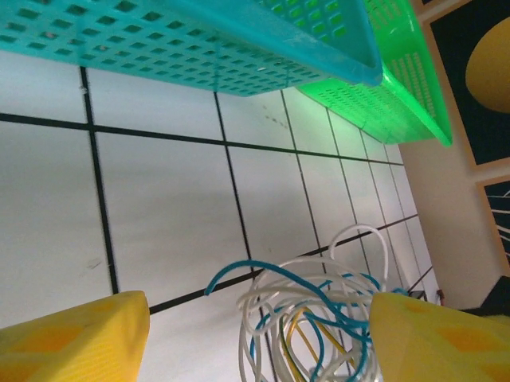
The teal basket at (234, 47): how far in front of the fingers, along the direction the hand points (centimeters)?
The teal basket at (234, 47): 9.9 cm.

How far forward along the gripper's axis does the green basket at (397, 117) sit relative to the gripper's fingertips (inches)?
13.0 in more.

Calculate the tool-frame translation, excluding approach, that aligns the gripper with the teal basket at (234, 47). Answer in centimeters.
To center the teal basket at (234, 47) on the tool axis, the gripper moves 1.1 cm to the left and 6.8 cm up.

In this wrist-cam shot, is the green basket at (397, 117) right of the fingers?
Yes

